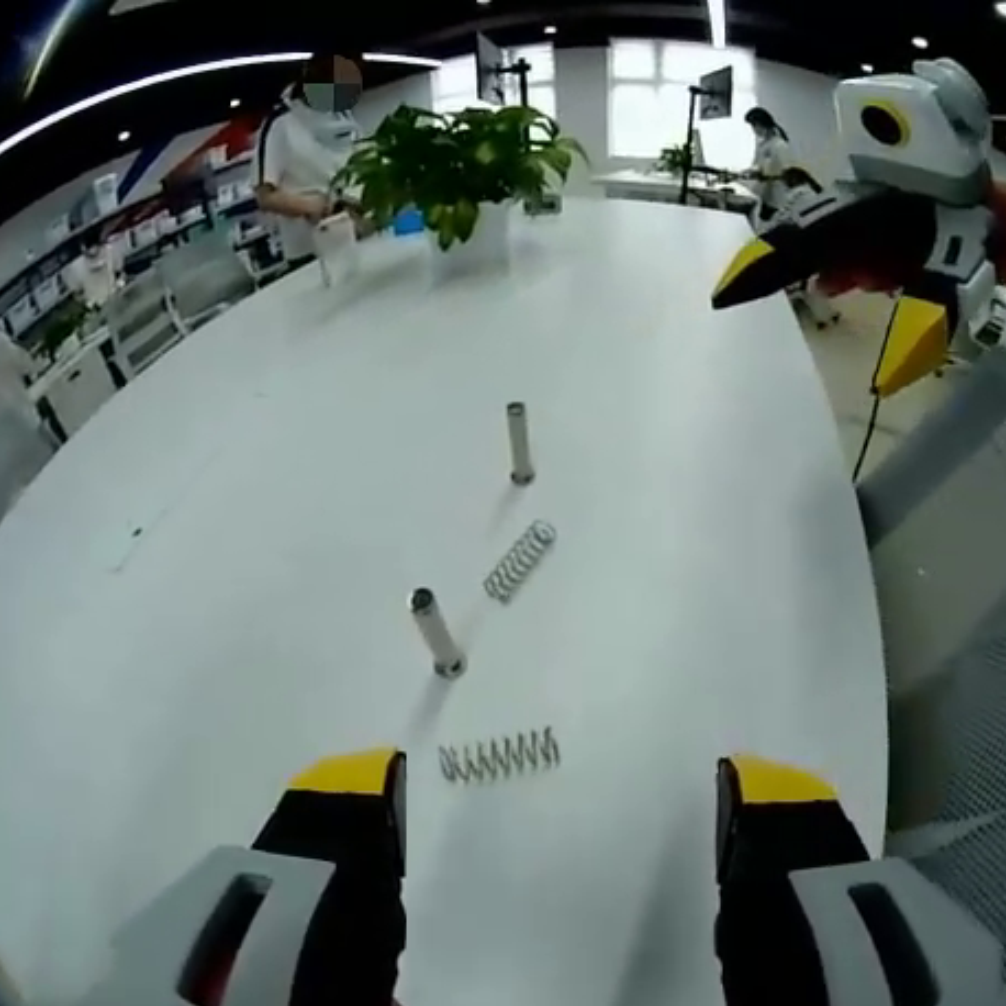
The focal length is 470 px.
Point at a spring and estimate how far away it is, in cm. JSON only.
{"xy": [517, 565], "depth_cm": 26.0}
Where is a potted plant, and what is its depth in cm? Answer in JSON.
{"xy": [462, 165], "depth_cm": 50.0}
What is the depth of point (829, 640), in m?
0.226
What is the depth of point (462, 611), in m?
0.244
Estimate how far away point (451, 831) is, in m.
0.169
